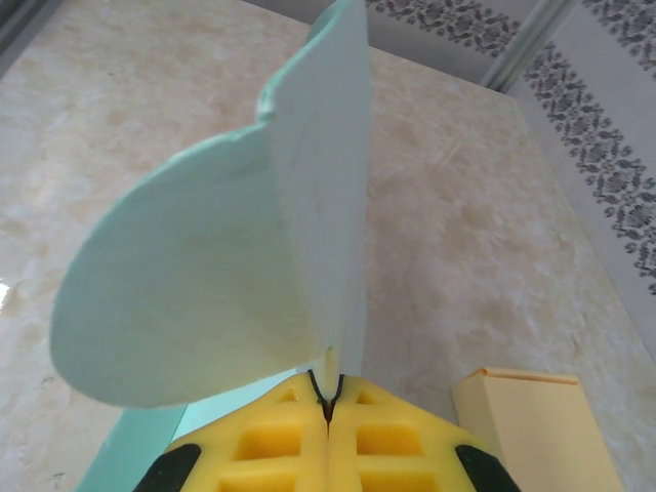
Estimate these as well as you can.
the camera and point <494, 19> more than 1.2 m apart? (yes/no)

No

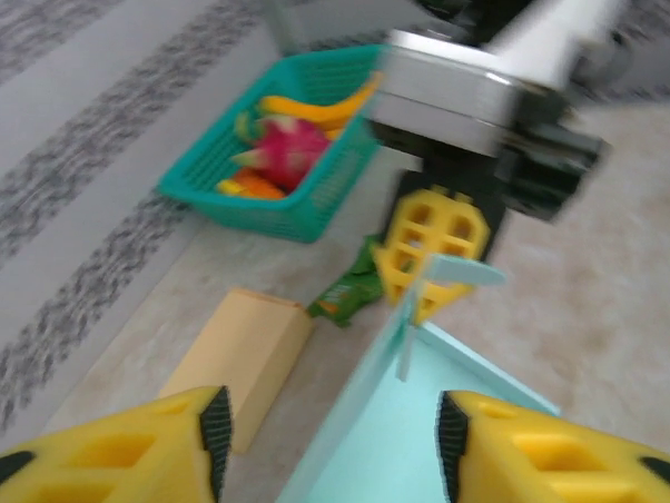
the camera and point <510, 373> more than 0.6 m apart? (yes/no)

No

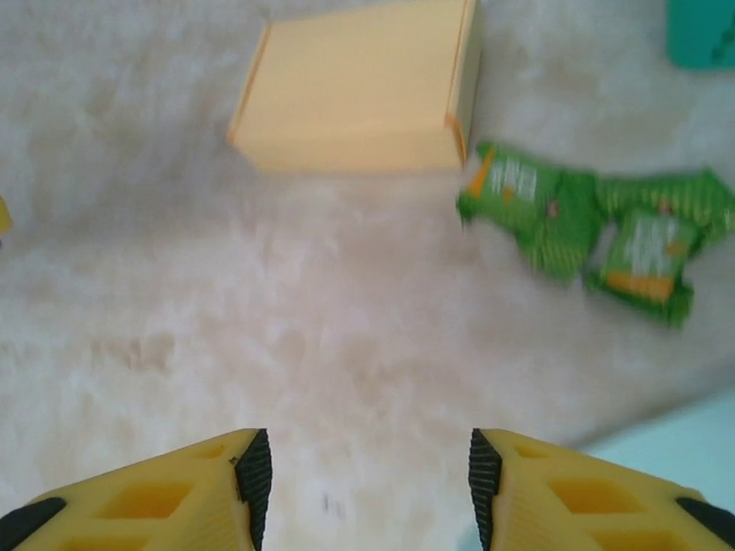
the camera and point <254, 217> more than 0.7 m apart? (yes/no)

No

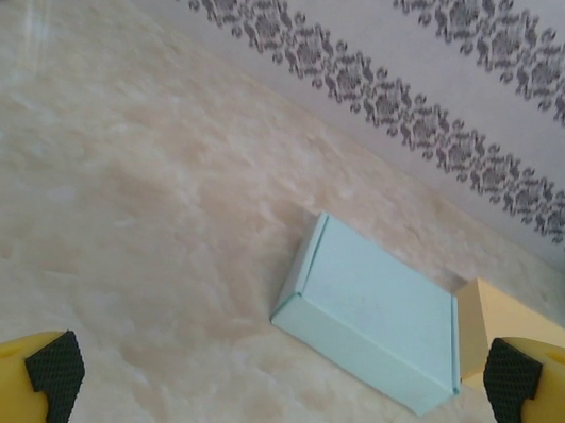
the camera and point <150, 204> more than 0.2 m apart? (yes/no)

Yes

